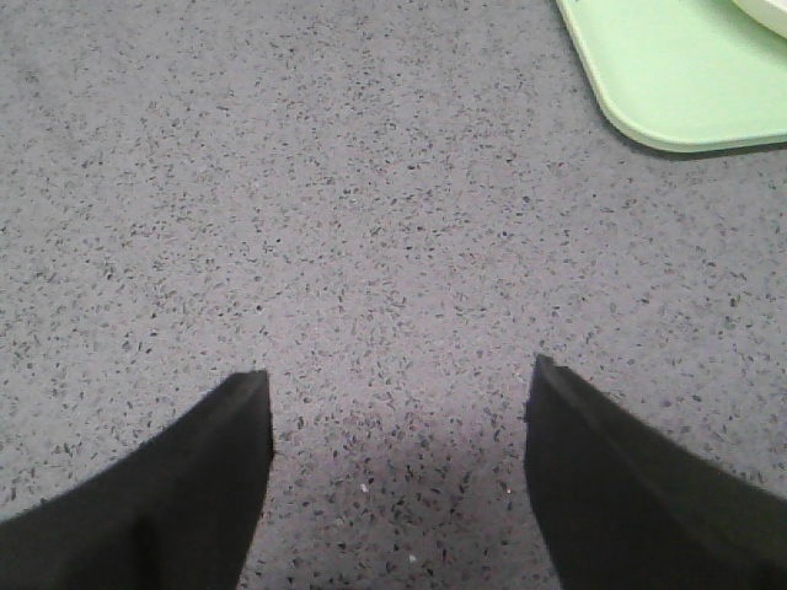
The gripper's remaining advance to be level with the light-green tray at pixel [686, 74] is 8.5 inches.
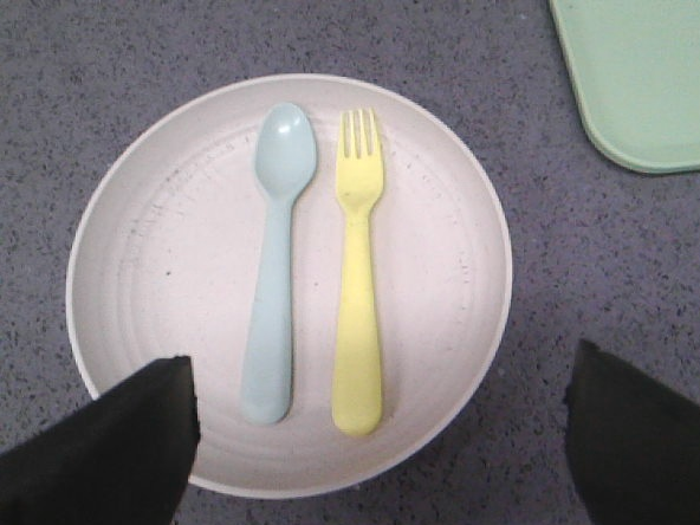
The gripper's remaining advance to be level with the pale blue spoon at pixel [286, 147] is 8.3 inches.
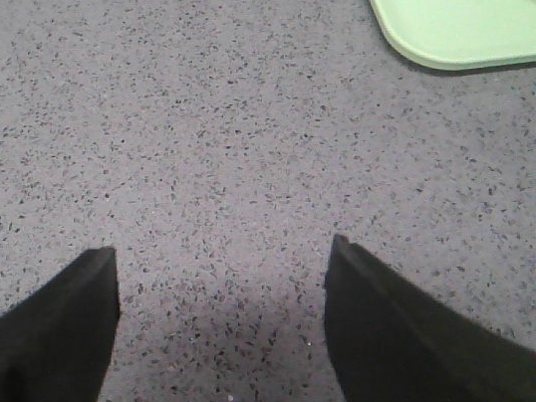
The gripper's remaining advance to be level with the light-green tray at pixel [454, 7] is 8.5 inches.
